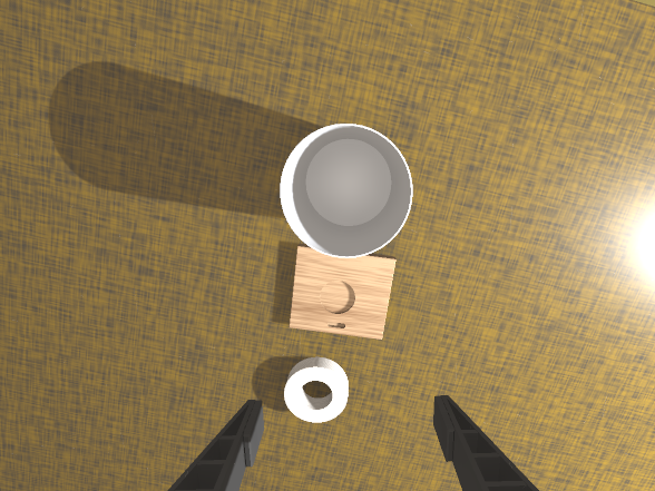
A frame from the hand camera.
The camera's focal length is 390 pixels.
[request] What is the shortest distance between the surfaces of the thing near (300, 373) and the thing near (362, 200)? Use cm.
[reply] 13.0
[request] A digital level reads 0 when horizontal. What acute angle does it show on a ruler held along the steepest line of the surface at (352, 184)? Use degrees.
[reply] 0
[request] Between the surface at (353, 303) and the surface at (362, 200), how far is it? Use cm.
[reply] 9.3
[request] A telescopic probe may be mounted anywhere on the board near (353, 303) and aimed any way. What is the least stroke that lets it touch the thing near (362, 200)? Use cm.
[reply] 2.0
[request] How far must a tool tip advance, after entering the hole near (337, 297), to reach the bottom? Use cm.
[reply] 0.3
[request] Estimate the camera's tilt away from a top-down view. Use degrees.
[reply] 13
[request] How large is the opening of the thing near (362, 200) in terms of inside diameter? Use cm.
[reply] 8.2
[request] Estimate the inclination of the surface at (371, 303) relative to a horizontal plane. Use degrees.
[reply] 0
